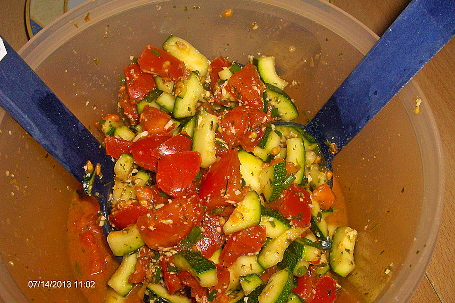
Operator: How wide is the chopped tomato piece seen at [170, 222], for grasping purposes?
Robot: 2.1cm
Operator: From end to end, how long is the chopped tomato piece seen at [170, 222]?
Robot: 3.8cm
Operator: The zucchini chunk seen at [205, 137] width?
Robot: 1.3cm
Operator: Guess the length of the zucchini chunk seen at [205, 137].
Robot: 3.4cm
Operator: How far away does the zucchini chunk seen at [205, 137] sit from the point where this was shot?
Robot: 23.1cm
